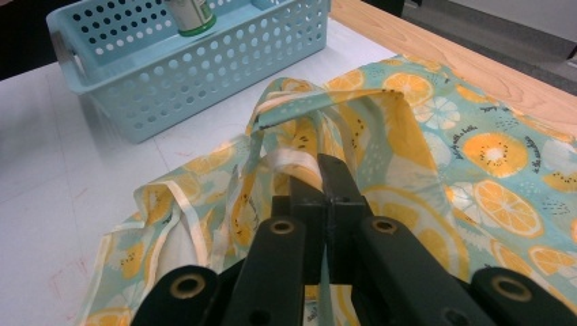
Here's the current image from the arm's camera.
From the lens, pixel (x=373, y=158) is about 17 centimeters away.
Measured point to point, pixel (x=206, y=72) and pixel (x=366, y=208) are 27 centimeters apart.
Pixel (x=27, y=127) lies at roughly 36 centimeters from the camera.
